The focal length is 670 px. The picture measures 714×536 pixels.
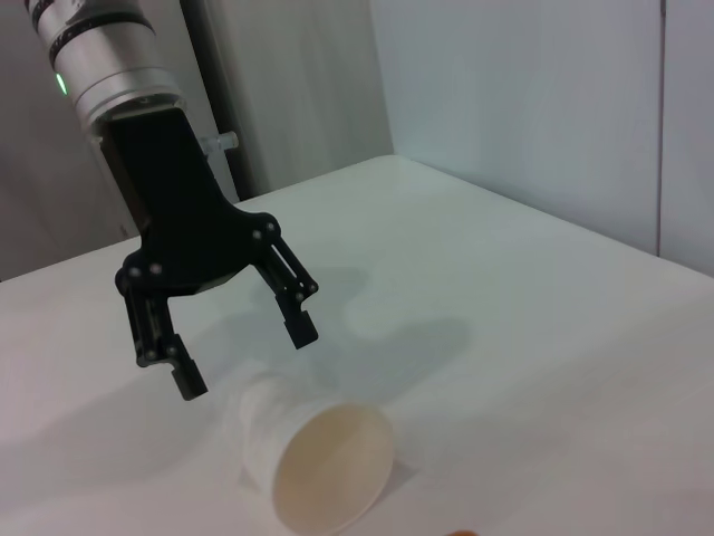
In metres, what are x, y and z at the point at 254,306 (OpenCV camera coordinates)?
(-0.096, 0.032, 0.592)

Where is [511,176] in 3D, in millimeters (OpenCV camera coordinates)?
(150, -95, 692)

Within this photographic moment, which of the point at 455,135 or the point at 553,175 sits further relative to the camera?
the point at 455,135

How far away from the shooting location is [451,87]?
2.365ft

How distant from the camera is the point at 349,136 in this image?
1.369 metres

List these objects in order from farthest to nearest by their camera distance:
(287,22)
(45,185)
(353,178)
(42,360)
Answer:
(45,185) → (287,22) → (353,178) → (42,360)

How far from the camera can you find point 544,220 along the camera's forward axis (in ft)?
2.130

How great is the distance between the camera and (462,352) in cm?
48.3

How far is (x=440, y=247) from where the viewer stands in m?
0.637

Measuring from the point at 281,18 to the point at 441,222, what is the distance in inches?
36.25

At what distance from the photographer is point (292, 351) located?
0.520 meters

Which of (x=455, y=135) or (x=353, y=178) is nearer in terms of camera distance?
(x=455, y=135)

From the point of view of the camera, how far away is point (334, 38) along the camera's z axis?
1.266 m

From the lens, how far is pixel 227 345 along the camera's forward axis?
0.543 meters

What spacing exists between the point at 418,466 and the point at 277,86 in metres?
1.348

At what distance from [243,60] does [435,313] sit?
1.371 metres

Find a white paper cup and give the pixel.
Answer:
(315,451)

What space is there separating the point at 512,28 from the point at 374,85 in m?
0.622
